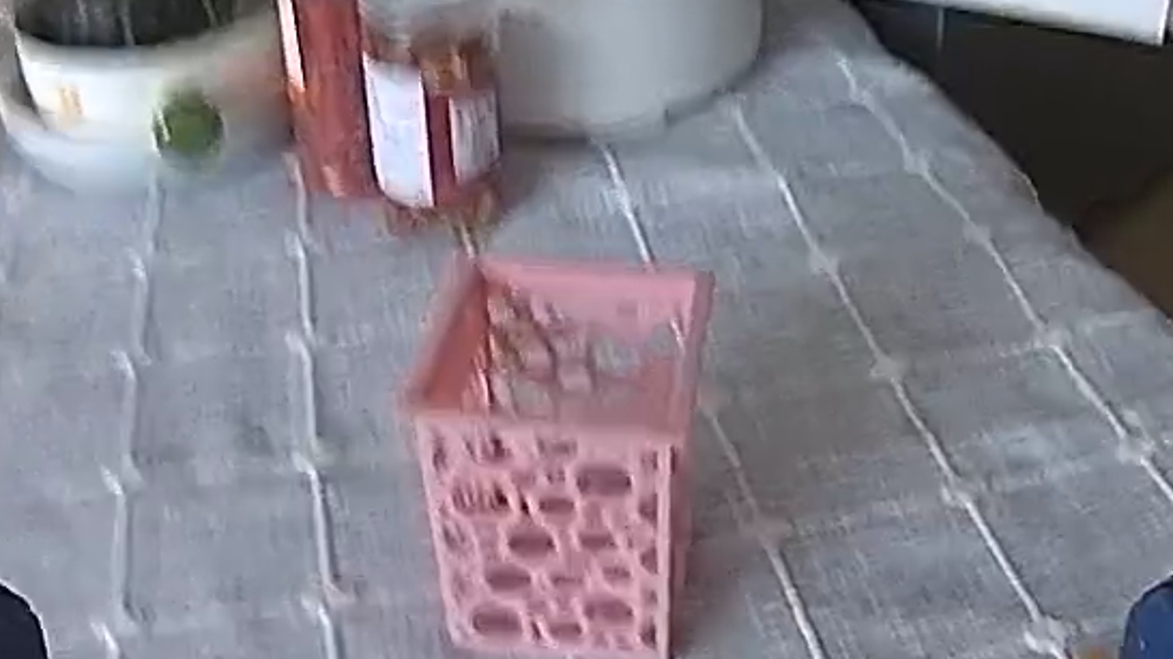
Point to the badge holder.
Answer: Not visible
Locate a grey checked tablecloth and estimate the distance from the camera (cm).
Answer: (205, 458), 47.0 centimetres
